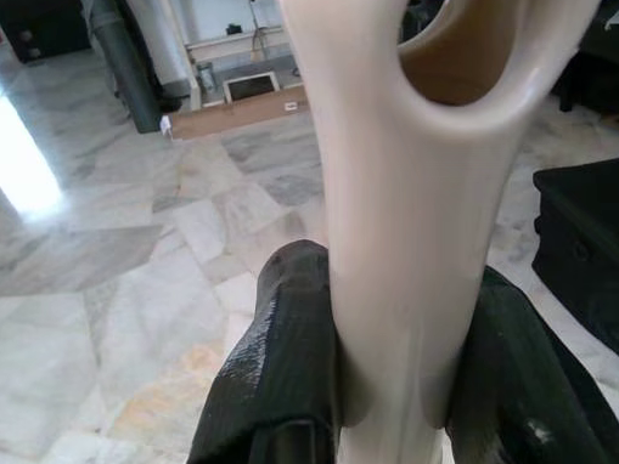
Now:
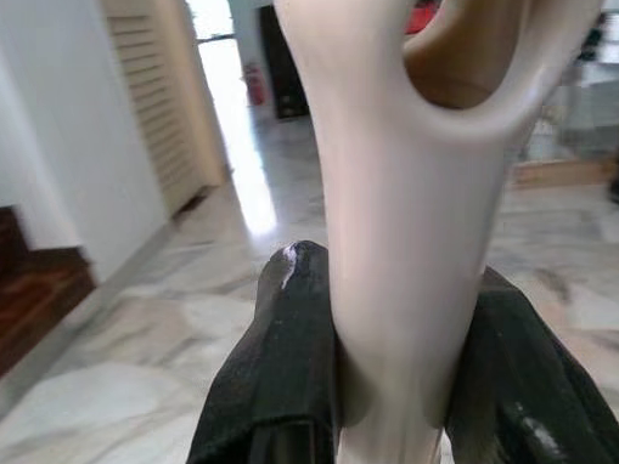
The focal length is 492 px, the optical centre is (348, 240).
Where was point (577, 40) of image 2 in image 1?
on the gripper
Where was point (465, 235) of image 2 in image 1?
on the gripper
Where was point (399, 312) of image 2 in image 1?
moved
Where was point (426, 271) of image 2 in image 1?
moved
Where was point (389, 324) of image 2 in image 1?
moved
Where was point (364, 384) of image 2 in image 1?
on the gripper
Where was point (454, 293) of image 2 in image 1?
on the gripper
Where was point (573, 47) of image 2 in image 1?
on the gripper
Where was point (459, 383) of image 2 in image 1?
on the gripper
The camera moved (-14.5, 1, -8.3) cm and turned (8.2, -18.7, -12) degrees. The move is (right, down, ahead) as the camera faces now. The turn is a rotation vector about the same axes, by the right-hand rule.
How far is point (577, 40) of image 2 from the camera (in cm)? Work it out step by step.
In image 1: it moves with the camera, so can't triangulate
Estimated depth ~ 6.5 cm
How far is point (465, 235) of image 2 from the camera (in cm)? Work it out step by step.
In image 1: it moves with the camera, so can't triangulate
Estimated depth ~ 5.9 cm
